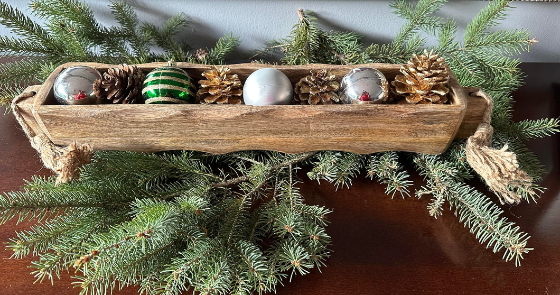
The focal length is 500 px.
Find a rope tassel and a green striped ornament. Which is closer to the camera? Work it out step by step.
Rope tassel: at (496, 160), depth: about 55.8 cm
Green striped ornament: at (168, 86), depth: about 61.5 cm
Comparison: 55.8 < 61.5
Closer: rope tassel
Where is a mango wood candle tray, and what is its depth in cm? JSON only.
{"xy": [257, 120], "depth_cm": 58.8}
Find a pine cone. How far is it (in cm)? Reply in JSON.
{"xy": [422, 80], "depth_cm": 60.0}
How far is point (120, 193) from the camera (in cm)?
56.4
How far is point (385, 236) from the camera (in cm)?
56.5
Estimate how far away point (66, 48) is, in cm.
73.4
